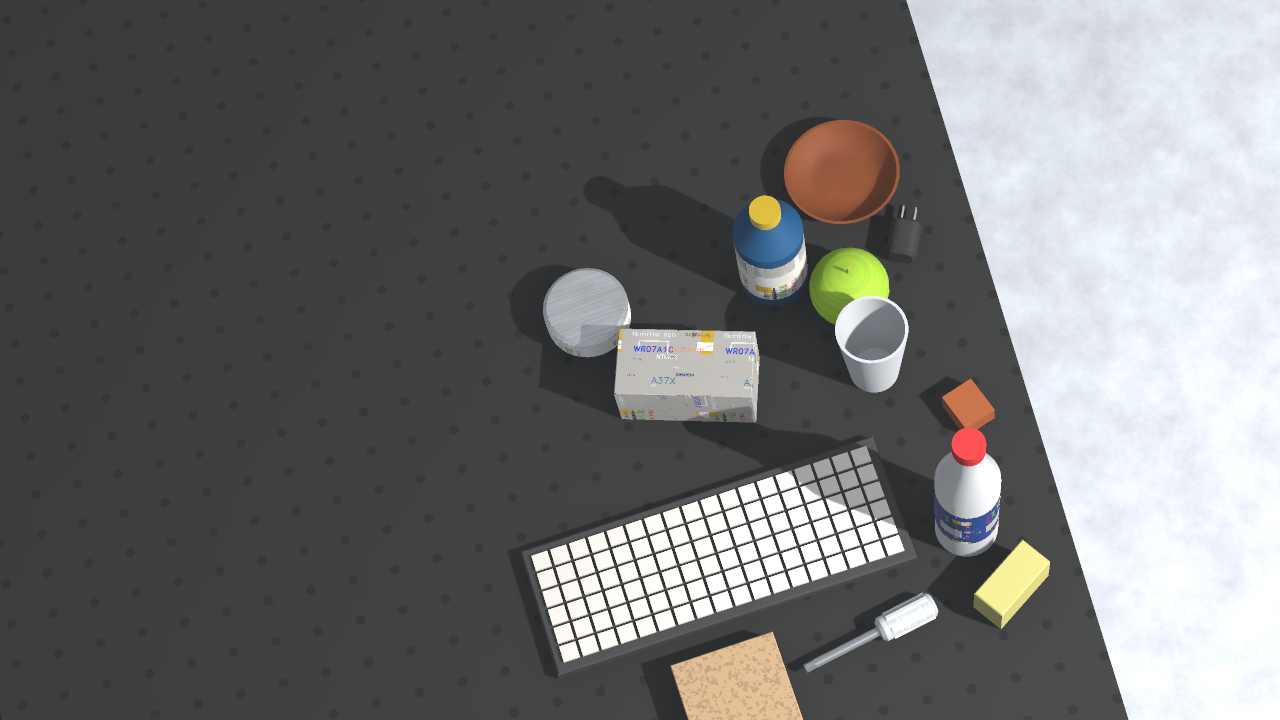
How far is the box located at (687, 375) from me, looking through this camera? 2.49 m
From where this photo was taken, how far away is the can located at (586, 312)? 2.57 m
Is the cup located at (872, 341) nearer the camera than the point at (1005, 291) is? Yes
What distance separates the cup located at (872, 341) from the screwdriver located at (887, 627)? 0.29 m
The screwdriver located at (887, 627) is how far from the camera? 2.43 m
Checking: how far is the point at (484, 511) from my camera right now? 2.54 m
